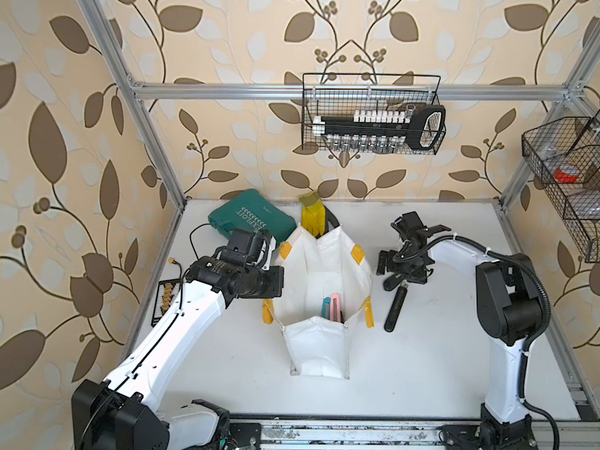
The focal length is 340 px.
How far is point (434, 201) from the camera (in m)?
1.253
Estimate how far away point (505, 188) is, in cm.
121.5
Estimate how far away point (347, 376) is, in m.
0.841
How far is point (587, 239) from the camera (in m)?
0.643
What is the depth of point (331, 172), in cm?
116.4
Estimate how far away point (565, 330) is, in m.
0.968
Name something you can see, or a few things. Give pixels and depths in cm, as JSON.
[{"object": "black socket set holder", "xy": [384, 130], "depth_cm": 86.0}, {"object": "red item in basket", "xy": [560, 176], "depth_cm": 82.1}]
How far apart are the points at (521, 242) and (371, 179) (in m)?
0.556
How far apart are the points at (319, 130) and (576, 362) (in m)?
0.916
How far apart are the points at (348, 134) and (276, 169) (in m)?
0.369
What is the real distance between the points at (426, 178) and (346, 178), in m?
0.278
